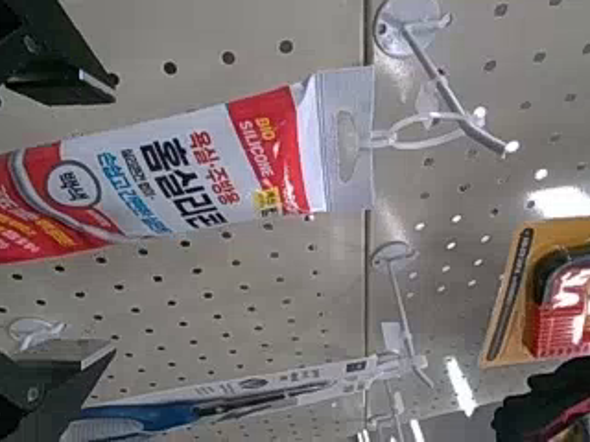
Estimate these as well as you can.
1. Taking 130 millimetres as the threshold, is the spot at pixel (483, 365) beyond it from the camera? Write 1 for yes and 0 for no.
1
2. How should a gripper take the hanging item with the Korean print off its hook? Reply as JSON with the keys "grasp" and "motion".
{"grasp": "hold the body gently, without squeezing hard, since it may be soft", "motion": "slide the hanging loop along the hook and off its free end"}
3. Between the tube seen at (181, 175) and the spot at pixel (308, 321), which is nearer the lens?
the tube seen at (181, 175)
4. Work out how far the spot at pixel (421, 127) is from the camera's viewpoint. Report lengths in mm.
243 millimetres
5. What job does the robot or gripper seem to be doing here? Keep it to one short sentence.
It seems to be picking or hanging a packaged item on a store display hook.
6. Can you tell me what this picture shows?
A red-and-white tube of silicone sealant hangs from a hook on a pegboard wall, with other packaged goods hanging nearby and dark gripper parts at the edge of the view.
